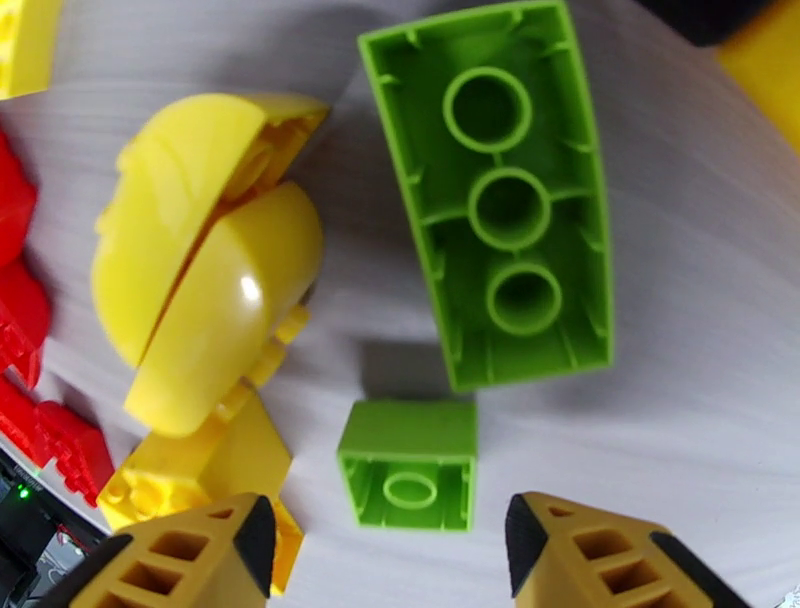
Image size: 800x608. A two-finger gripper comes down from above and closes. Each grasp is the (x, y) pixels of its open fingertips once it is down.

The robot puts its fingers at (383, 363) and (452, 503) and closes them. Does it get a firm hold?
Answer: Yes

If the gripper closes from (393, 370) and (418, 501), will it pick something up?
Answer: Yes

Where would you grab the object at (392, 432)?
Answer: [[323, 442], [517, 446]]

